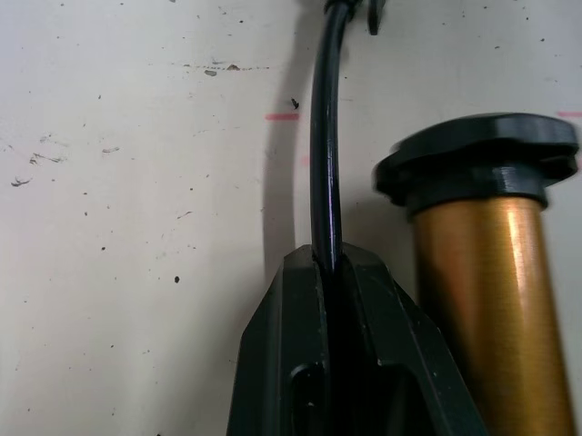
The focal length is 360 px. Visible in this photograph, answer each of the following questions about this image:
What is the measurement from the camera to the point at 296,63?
0.421ft

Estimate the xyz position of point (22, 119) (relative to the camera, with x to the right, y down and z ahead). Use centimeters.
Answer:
(-9.1, -3.3, 11.9)

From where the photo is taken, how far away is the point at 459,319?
3.00 inches

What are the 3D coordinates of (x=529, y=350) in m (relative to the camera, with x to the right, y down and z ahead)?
(0.048, 0.027, 0.070)

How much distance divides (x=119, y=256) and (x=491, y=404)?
9.9cm

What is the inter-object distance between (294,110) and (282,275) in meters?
0.067

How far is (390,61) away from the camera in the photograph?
130 mm

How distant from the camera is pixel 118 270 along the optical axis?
10.2 centimetres

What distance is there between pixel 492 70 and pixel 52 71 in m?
0.160

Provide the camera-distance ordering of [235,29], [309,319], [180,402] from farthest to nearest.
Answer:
1. [235,29]
2. [180,402]
3. [309,319]

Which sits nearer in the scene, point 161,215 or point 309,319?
point 309,319

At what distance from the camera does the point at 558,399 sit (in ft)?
0.224

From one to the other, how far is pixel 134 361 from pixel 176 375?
1.2 centimetres

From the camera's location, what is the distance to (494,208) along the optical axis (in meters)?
0.077

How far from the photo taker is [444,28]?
5.39 inches

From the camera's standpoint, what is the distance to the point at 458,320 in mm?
76

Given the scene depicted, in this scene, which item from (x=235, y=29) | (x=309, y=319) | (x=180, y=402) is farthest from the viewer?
(x=235, y=29)

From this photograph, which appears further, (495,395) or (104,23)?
(104,23)

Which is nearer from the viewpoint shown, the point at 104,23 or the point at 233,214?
the point at 233,214

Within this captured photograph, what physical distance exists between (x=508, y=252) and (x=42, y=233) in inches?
4.89

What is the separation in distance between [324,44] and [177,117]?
53 millimetres

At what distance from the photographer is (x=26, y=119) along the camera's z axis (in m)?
0.119

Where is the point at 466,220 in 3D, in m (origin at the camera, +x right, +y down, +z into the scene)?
(0.039, 0.001, 0.078)
